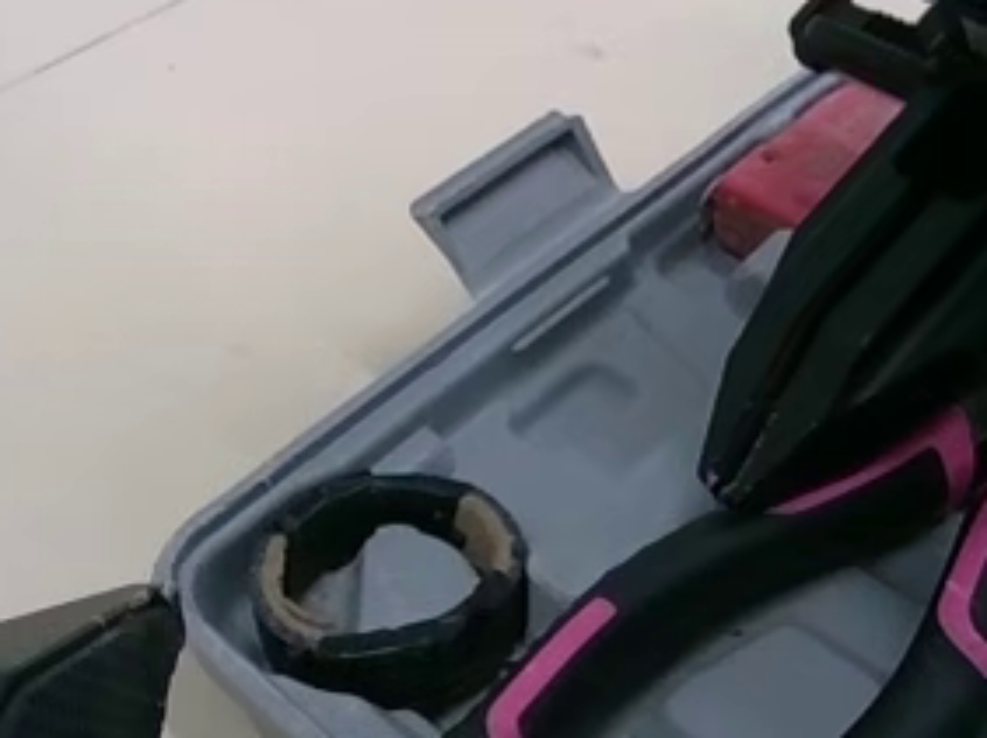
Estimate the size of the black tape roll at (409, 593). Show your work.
True span ~ 4.2 cm
Endpoints: (253, 585), (525, 599)
Span in the image = sqrt((525 - 253)**2 + (599 - 585)**2) = 272 px
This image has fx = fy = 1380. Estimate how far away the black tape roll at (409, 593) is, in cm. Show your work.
Distance from the camera = focal length * true span / span in the image = 1380 * 4.2 / 272 = 21.3 cm
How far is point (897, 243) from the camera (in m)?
0.197
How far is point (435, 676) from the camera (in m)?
0.205
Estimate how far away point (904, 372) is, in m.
0.193
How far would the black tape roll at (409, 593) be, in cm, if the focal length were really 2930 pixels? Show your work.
Distance from the camera = focal length * true span / span in the image = 2930 * 4.2 / 272 = 45.2 cm
